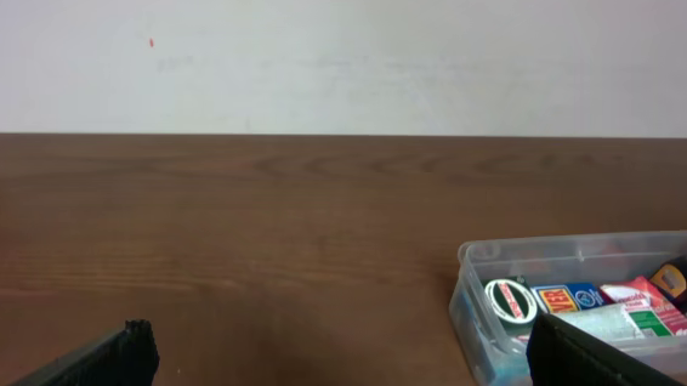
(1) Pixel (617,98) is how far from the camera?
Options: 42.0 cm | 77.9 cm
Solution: 77.9 cm
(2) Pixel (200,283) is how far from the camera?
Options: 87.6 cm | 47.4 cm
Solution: 47.4 cm
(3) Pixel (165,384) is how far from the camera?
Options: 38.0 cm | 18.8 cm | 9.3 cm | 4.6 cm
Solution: 38.0 cm
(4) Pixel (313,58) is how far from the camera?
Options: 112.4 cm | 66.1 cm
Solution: 66.1 cm
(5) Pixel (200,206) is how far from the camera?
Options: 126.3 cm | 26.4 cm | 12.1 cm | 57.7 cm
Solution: 57.7 cm
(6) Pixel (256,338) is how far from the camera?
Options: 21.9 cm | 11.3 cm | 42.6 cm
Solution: 42.6 cm
